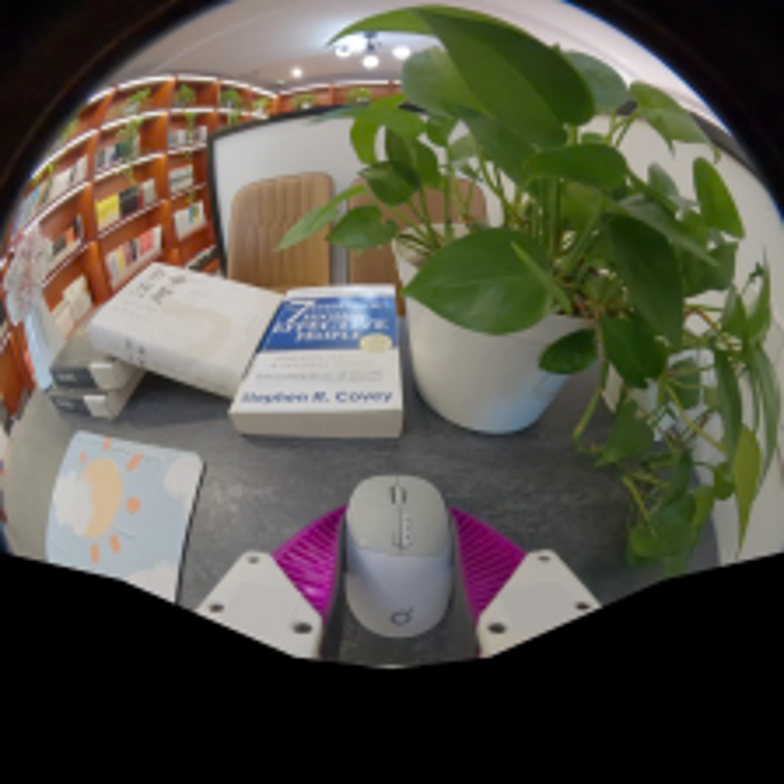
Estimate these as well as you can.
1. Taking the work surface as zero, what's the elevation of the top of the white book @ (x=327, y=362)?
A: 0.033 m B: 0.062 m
A: 0.033 m
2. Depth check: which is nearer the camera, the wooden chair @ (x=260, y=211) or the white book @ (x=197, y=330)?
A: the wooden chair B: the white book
B: the white book
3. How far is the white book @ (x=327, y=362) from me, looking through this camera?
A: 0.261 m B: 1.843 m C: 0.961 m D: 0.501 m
A: 0.261 m
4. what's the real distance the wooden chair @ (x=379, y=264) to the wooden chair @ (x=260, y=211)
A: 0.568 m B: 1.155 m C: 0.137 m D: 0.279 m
A: 0.568 m
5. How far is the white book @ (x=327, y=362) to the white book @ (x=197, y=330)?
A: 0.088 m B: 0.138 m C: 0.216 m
B: 0.138 m
